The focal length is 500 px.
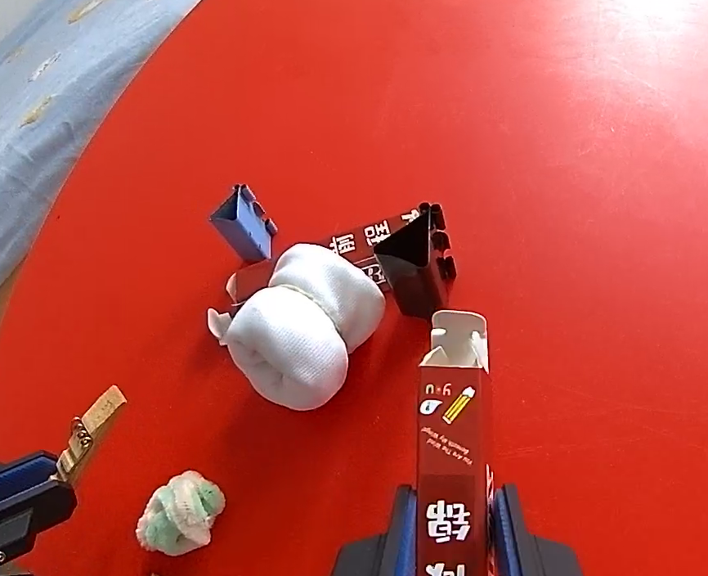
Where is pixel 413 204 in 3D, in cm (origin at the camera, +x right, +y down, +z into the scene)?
(2.4, -3.6, 21.2)

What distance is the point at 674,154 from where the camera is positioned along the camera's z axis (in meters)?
0.188

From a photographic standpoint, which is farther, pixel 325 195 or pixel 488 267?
pixel 325 195

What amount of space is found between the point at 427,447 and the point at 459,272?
89 millimetres

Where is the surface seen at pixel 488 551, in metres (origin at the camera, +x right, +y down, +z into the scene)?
(0.029, 0.060, 0.100)

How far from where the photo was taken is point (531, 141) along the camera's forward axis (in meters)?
0.212

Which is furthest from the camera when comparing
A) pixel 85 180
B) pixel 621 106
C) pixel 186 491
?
pixel 85 180

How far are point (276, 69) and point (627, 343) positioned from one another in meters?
0.271

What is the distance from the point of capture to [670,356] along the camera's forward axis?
14.5 centimetres

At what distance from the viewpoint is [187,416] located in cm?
19.2

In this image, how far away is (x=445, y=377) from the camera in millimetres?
119

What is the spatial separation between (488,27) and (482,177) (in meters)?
0.135

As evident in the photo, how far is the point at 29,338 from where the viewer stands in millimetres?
259

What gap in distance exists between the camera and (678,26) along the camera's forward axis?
0.239 m

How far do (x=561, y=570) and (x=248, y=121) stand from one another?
278mm

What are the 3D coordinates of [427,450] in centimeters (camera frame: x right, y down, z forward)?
(1.7, 3.8, 11.2)

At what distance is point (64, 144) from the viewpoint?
0.554m

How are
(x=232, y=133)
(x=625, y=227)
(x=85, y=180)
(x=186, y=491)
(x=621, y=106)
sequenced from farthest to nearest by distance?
(x=85, y=180) → (x=232, y=133) → (x=621, y=106) → (x=625, y=227) → (x=186, y=491)

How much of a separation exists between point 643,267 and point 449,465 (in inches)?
4.45

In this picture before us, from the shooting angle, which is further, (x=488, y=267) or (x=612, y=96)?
(x=612, y=96)

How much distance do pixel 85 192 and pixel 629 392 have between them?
344 mm

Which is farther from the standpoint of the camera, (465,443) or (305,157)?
(305,157)

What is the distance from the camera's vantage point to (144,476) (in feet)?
0.608
